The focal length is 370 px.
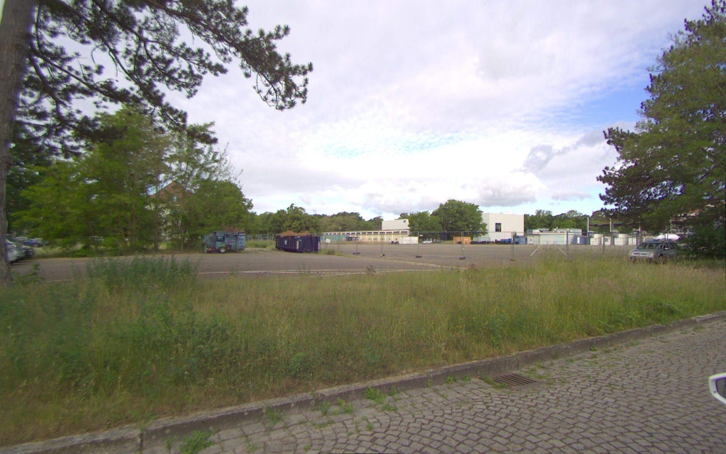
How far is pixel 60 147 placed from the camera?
12.1m

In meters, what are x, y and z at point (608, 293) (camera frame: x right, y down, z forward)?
(4.63, 1.16, 7.09)

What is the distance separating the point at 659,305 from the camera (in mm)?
7507

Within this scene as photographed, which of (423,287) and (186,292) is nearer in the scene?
(186,292)

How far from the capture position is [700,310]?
316 inches

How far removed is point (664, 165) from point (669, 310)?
19.2 meters

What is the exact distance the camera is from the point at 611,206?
94.6 ft

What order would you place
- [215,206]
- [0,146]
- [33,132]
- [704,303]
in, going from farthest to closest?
1. [215,206]
2. [33,132]
3. [704,303]
4. [0,146]

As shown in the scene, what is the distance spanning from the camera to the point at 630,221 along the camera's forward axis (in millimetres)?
29037

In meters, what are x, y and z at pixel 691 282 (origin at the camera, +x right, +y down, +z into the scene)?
(7.93, 1.23, 9.07)

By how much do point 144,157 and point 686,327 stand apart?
28378 mm

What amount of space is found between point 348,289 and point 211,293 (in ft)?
9.11

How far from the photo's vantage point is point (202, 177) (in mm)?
28218

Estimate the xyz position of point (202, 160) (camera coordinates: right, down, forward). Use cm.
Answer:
(-1339, -546, 3054)

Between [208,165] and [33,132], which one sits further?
[208,165]

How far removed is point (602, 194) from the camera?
31513 millimetres

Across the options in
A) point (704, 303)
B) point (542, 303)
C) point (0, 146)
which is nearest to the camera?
point (542, 303)

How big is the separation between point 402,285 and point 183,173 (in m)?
25.6

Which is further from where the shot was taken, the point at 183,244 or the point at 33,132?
the point at 183,244

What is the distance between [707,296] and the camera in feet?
28.3

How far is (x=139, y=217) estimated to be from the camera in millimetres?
25088

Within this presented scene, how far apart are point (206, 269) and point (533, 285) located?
1057cm

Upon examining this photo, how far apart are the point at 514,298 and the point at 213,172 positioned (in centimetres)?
2786
